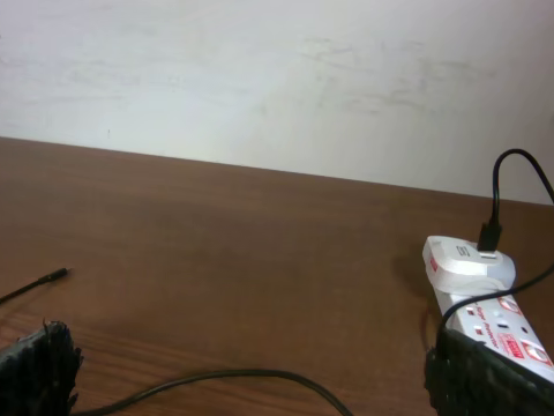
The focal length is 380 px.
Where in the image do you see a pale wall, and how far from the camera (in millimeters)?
[238, 81], 578 millimeters

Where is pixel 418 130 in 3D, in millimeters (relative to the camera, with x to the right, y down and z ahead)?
(216, -119, 584)

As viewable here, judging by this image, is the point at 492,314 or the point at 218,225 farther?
the point at 218,225

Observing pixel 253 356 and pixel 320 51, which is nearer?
pixel 253 356

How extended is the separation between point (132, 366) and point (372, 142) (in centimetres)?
47.1

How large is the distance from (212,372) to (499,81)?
0.54 m

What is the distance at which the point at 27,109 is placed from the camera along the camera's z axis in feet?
2.08

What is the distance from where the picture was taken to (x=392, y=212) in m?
0.55

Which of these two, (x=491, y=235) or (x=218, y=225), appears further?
(x=218, y=225)

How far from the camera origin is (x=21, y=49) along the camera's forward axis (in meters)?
0.59

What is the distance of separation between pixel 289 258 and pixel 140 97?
0.38 metres

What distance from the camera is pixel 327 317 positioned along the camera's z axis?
1.148ft

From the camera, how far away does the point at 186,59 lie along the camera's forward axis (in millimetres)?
571

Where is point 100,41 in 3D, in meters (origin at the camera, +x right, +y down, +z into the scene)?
(-0.277, -0.262, 0.569)

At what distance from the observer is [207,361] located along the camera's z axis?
0.29 meters

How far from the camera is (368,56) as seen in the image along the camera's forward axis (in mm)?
543

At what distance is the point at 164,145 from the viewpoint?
64.1cm

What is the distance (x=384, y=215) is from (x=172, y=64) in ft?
1.30
